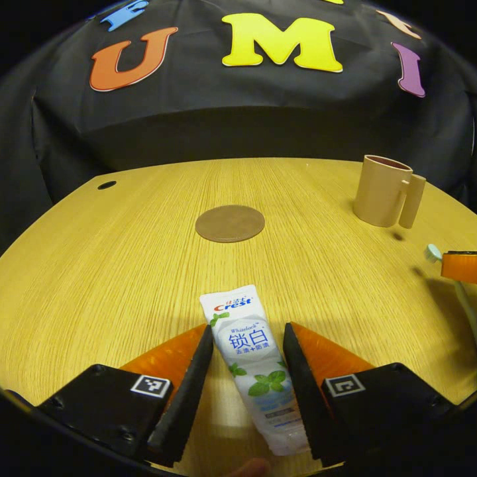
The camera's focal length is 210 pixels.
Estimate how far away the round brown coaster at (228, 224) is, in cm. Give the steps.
Physical span ≈ 9.4 cm
Edge pixels: (195, 223), (264, 223)
Span in pixels = 264 - 195 = 69 px
Depth = focal length · physical span / span in pixels = 210 · 9.4 / 69 = 28.6 cm
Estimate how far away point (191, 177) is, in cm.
45.7
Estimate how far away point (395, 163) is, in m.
0.247
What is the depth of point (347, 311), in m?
0.166
